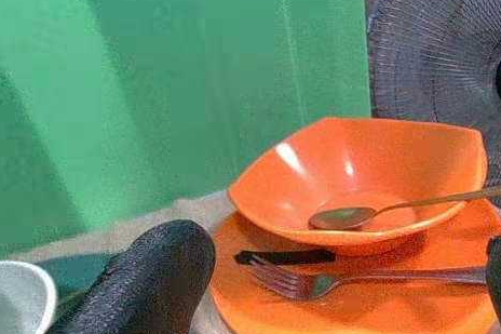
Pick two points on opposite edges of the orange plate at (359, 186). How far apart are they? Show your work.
True size ≈ 16.6 cm
Opposite edges: (233, 183), (474, 189)
Apparent size = √((474 - 233)² + (189 - 183)²) = 241 px
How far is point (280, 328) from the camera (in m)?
0.267
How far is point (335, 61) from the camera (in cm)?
42.7
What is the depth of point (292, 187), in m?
0.348
